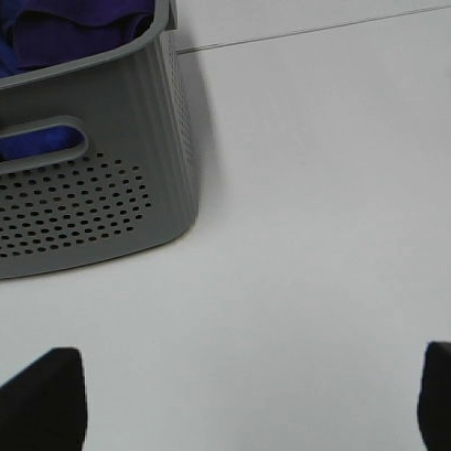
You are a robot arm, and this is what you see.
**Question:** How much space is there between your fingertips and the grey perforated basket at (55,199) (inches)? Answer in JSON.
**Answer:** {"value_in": 13.0}

